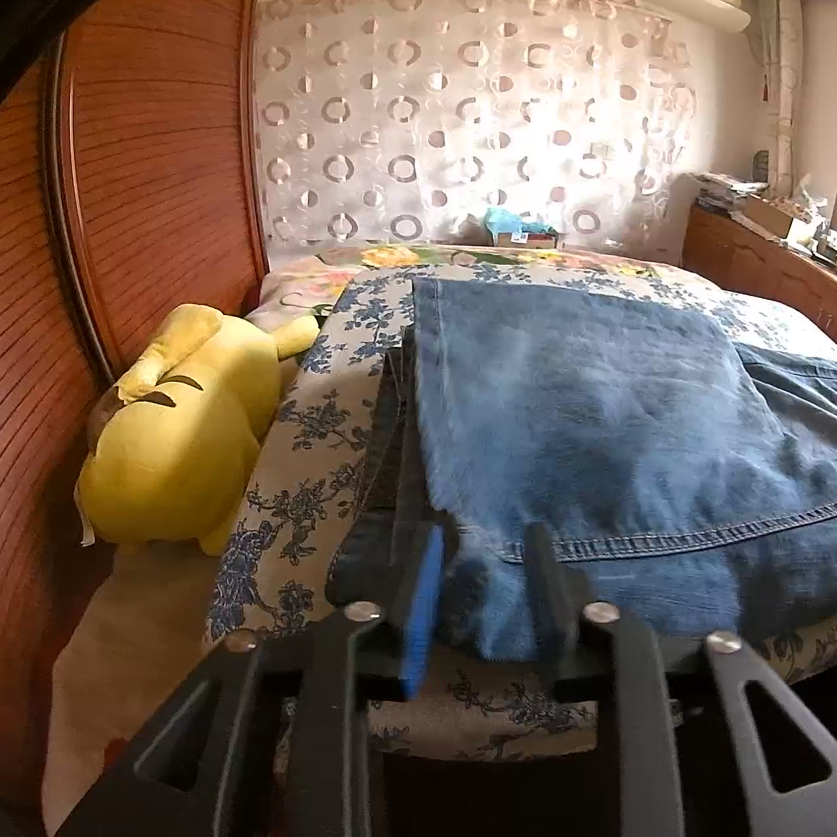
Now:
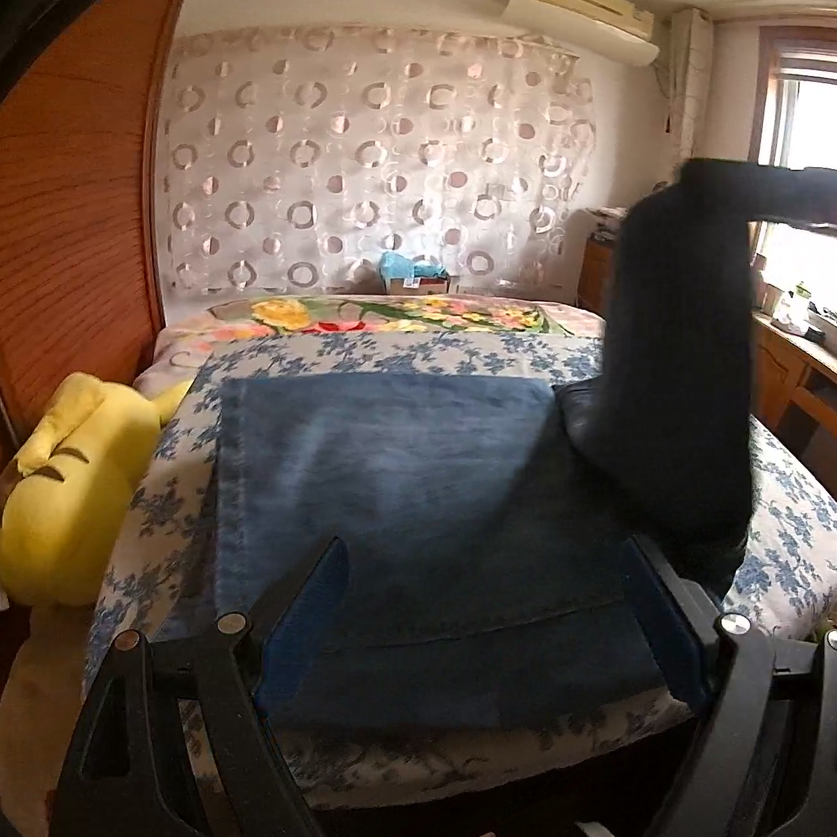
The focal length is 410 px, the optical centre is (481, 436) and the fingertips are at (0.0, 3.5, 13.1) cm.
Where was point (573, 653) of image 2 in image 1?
[800, 568]
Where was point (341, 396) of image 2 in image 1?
[543, 305]
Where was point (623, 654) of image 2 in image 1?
out of view
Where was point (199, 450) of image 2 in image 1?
[360, 363]
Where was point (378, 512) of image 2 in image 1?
[604, 420]
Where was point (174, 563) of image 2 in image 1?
[344, 477]
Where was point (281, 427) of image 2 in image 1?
[486, 325]
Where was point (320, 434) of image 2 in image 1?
[527, 339]
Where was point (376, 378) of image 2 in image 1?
[576, 294]
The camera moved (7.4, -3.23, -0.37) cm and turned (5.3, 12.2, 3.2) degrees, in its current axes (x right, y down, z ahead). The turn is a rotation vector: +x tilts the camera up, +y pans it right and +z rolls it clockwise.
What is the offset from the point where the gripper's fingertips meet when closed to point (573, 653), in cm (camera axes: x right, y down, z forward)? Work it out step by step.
Match in image 1: (800, 568)
Lens distortion: too large to triangulate
Depth by eye ~ 16.9 cm
Right of the camera ~ 4.3 cm
Down from the camera ~ 10.2 cm
From the fingertips = (right, down, depth) - fingertips = (4.3, 10.2, 16.9) - (0.0, 3.5, 13.1) = (4.3, 6.7, 3.8) cm
Is that point where the fingertips would close? no
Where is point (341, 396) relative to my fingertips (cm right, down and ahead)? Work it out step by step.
Match in image 1: (543, 305)
Lens distortion: too large to triangulate
Depth by eye ~ 26.3 cm
Right of the camera ~ -9.4 cm
Down from the camera ~ -2.7 cm
From the fingertips = (right, down, depth) - fingertips = (-9.4, -2.7, 26.3) - (0.0, 3.5, 13.1) = (-9.4, -6.2, 13.2) cm
Is that point where the fingertips would close? no
